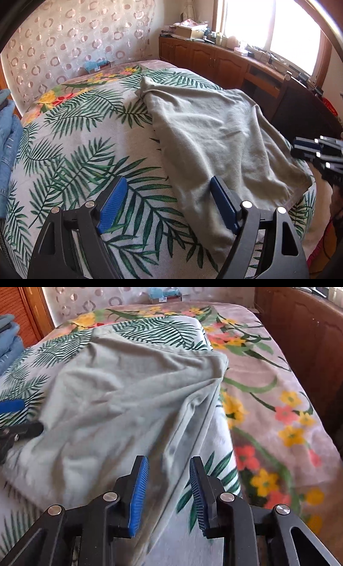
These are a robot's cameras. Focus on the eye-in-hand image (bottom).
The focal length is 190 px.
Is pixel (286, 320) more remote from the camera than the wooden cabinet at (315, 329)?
Yes
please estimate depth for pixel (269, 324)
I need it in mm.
About 1385 mm
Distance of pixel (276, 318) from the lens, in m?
About 1.243 m
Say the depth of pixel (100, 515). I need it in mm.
About 68 mm
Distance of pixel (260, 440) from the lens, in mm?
About 459 mm
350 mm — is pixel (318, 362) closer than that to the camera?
No
